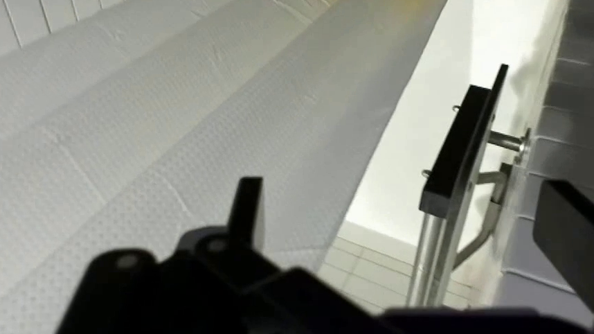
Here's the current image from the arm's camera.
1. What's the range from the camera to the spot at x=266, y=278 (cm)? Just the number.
9.9
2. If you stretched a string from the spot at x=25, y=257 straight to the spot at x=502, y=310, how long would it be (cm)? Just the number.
45.9
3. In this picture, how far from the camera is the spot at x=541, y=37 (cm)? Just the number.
111.5
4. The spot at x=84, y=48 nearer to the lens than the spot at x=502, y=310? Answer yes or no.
No
